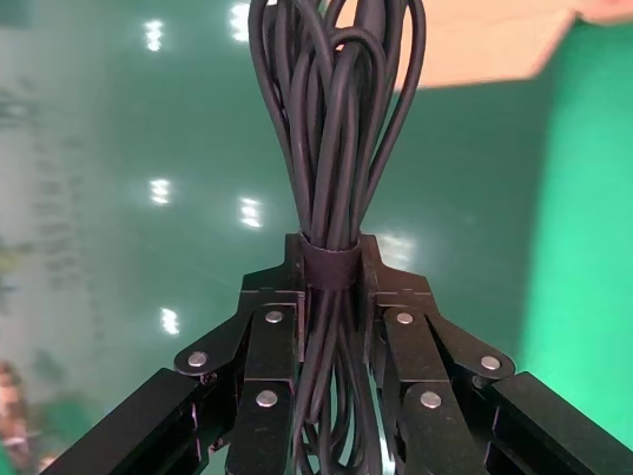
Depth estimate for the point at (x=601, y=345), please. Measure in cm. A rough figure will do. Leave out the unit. 43
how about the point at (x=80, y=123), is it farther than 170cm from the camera no
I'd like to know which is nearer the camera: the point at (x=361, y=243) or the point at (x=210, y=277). point at (x=361, y=243)
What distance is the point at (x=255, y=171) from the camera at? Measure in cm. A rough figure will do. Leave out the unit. 70
